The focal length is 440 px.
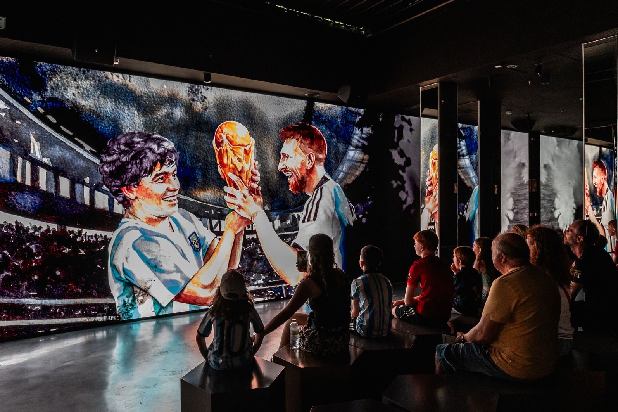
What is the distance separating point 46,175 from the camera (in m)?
5.10

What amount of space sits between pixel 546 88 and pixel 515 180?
3506 millimetres

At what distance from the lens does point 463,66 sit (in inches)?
230

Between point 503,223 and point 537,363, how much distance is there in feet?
26.0

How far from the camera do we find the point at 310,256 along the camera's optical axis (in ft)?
10.2

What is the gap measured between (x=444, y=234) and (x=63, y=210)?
5236mm

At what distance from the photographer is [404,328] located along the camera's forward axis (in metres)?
3.77

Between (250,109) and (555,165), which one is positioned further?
(555,165)

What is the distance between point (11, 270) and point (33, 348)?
912 millimetres

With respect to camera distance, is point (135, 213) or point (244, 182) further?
point (244, 182)

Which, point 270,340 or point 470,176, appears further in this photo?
point 470,176

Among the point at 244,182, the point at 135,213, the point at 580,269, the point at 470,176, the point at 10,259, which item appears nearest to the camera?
the point at 580,269

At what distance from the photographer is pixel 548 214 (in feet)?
35.5

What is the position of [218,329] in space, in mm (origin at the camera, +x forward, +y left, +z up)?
(2614, 542, -728)

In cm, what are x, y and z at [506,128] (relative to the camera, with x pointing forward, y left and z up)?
(1000, -444, 174)

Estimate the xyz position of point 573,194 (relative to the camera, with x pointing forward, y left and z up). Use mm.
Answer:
(11246, -6592, 290)

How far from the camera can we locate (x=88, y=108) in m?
5.38

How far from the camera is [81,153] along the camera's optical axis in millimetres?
5340

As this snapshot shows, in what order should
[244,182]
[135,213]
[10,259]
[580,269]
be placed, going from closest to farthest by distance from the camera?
[580,269], [10,259], [135,213], [244,182]

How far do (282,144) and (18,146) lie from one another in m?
3.81

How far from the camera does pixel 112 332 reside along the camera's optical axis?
17.6 feet

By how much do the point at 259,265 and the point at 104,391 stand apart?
3568mm

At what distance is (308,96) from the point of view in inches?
290
